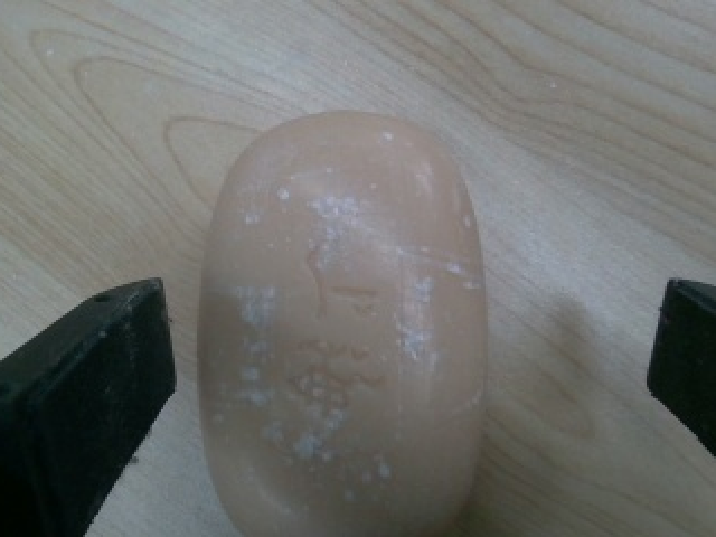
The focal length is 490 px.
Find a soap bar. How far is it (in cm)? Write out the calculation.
Pixel: (343, 327)
Edges: (200, 324), (486, 324)
Span in pixels = 486 − 200 = 286 px
True span ≈ 5.4 cm
Depth = focal length × true span ÷ span in pixels = 490 × 5.4 ÷ 286 = 9.3 cm
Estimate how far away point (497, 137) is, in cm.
11.8
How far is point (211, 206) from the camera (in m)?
0.12
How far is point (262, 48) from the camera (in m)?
0.12
